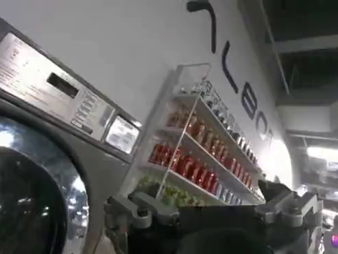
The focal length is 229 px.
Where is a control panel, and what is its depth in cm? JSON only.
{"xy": [53, 86], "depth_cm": 54.2}
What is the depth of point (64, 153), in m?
0.584
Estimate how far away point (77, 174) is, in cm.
61.7
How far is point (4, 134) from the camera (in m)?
0.479
